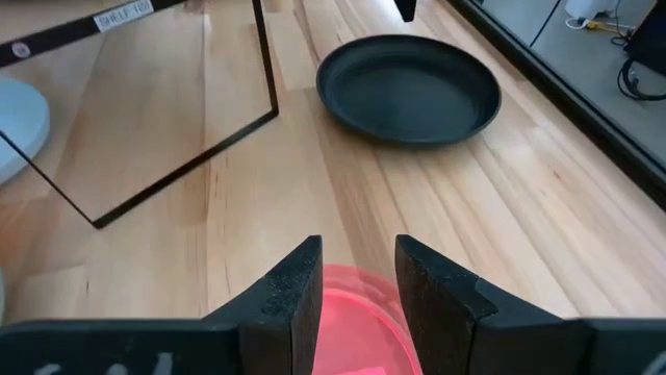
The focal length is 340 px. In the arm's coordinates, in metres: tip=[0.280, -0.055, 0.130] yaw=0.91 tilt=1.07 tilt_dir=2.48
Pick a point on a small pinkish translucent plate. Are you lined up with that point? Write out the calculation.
Small pinkish translucent plate: at (364, 342)
Spot straight below the gripper: (346, 363)
Gap right in the picture: about 0.013 m
Gap up in the picture: about 0.013 m
Picture right, in the arm's axes = (cos(yaw), sin(yaw)) = (cos(0.91), sin(0.91)) = (0.614, 0.790)
Picture up, in the arm's axes = (-sin(yaw), cos(yaw)) = (-0.790, 0.614)
Move = gap right * picture right + gap up * picture up = 0.013 * (0.614, 0.790) + 0.013 * (-0.790, 0.614) = (-0.002, 0.018) m
Target = tip + move = (0.280, -0.055) + (-0.002, 0.018) = (0.278, -0.037) m
Distance to move = sqrt((-0.002)^2 + 0.018^2) = 0.018 m
Lined up (within 0.02 m)? 0.018 < 0.02, so yes
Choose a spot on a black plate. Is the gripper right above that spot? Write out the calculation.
Black plate: at (408, 90)
Spot straight below the gripper: (346, 363)
Gap right in the picture: about 0.078 m
Gap up in the picture: about 0.280 m
Picture right, in the arm's axes = (cos(yaw), sin(yaw)) = (cos(0.91), sin(0.91)) = (0.614, 0.790)
Picture up, in the arm's axes = (-sin(yaw), cos(yaw)) = (-0.790, 0.614)
Move = gap right * picture right + gap up * picture up = 0.078 * (0.614, 0.790) + 0.280 * (-0.790, 0.614) = (-0.173, 0.234) m
Target = tip + move = (0.280, -0.055) + (-0.173, 0.234) = (0.107, 0.179) m
Distance to move = sqrt((-0.173)^2 + 0.234^2) = 0.291 m
Lined up (within 0.02 m)? 0.291 >= 0.02, so no
